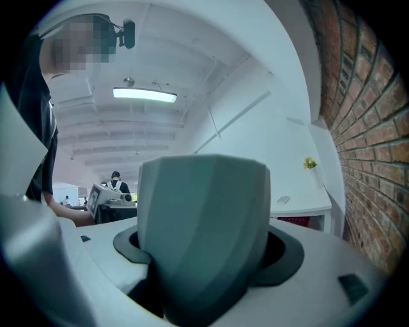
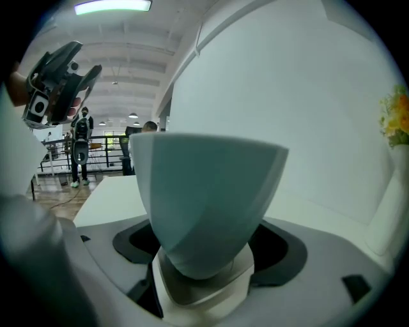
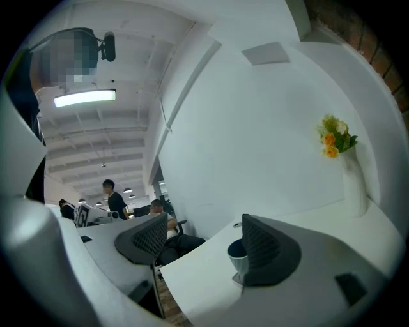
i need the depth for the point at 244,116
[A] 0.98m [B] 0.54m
[B] 0.54m
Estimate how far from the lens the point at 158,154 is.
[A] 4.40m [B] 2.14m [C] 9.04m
[B] 2.14m
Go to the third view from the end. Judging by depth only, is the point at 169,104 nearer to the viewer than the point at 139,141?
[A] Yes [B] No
[A] Yes
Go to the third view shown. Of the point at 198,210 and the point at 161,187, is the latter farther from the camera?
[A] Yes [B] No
[A] Yes
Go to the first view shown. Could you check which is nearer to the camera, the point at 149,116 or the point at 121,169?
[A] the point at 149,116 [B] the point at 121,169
[A] the point at 149,116
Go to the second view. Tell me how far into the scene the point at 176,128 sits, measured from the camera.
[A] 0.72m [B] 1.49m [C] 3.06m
[B] 1.49m
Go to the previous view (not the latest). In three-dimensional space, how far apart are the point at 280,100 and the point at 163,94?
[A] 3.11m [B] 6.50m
[A] 3.11m
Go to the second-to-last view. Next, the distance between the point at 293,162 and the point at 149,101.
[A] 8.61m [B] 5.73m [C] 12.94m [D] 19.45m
[B] 5.73m
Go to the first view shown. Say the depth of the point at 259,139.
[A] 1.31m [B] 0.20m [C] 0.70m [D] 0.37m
[A] 1.31m
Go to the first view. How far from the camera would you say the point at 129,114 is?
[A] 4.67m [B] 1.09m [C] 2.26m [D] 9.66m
[C] 2.26m
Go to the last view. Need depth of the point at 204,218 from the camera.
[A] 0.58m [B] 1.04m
[B] 1.04m
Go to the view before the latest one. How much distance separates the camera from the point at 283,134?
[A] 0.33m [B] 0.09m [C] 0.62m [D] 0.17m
[A] 0.33m
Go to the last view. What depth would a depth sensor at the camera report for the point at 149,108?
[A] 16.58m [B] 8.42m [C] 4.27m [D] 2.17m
[D] 2.17m
